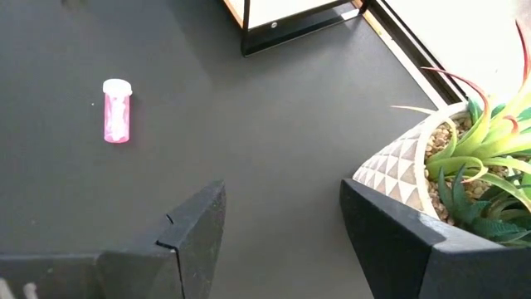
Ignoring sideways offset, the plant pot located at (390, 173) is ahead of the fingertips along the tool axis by 8.8cm.
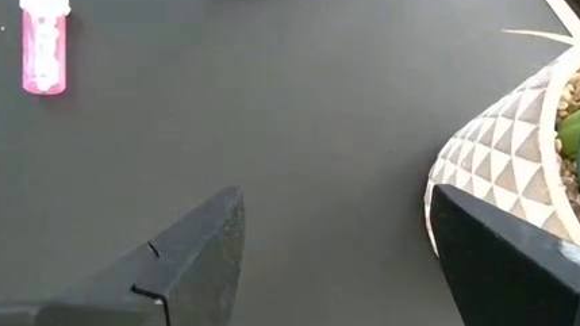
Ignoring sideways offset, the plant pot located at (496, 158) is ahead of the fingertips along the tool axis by 8.7cm.
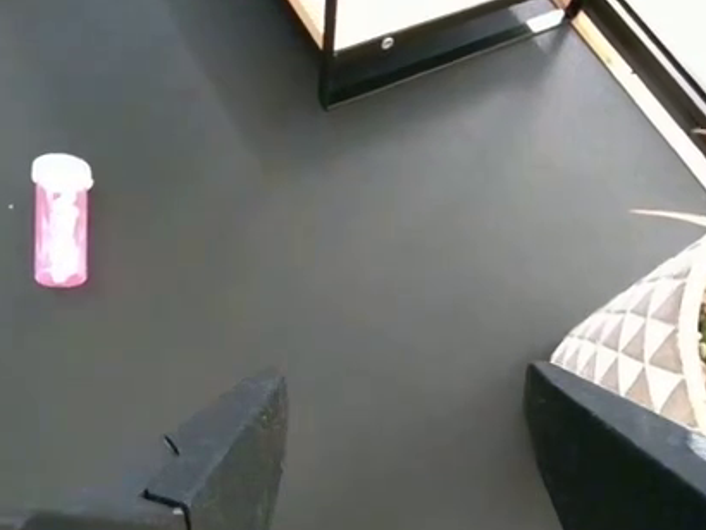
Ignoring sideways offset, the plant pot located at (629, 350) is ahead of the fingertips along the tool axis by 8.7cm.
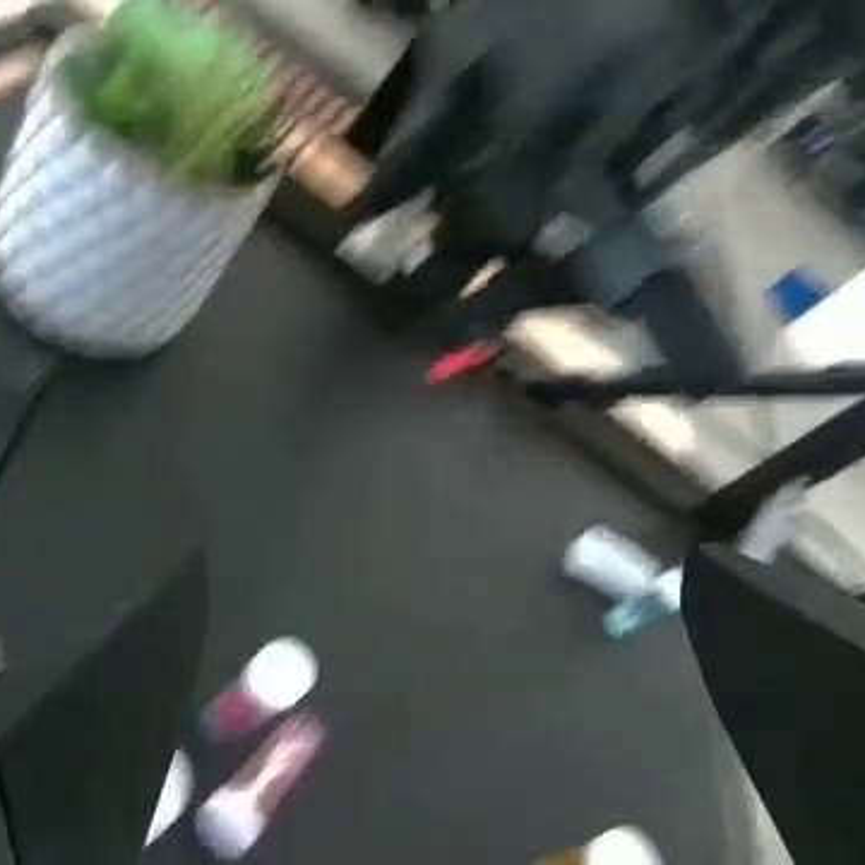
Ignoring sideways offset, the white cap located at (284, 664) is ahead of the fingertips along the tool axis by 18.5cm.
